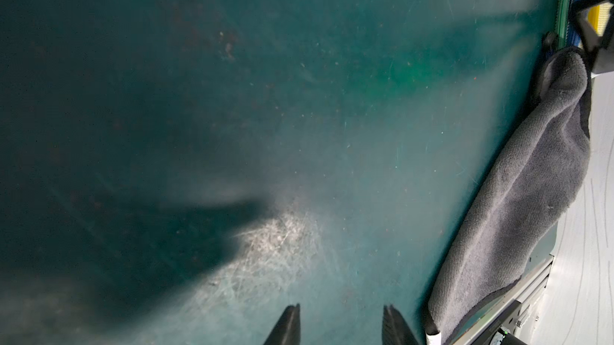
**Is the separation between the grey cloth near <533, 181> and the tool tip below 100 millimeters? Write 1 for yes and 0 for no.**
0

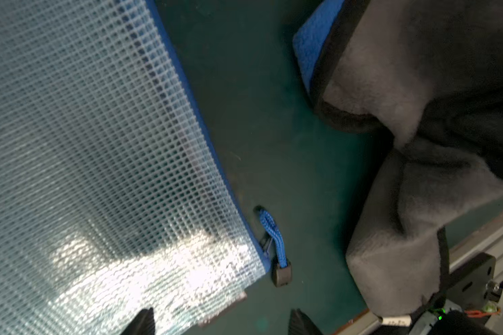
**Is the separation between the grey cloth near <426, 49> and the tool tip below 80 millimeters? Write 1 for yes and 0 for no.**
0

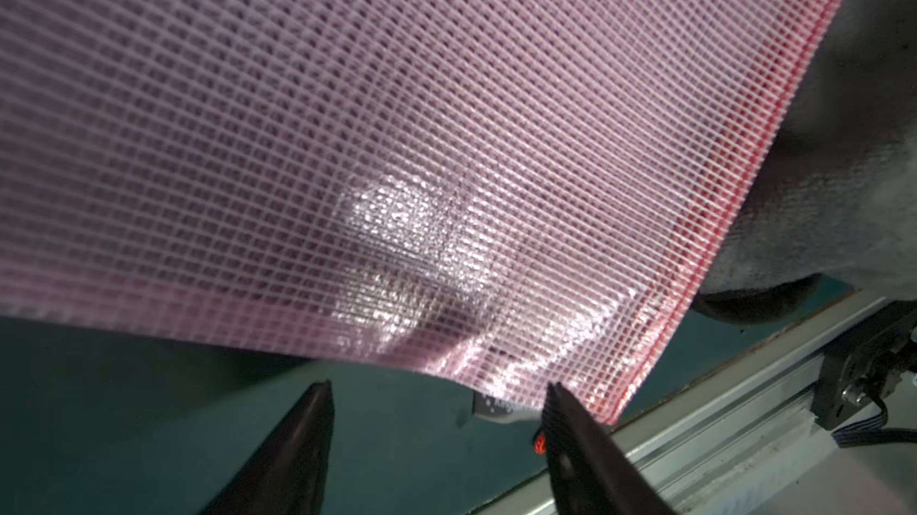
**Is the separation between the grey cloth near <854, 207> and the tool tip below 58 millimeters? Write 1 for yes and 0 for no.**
0

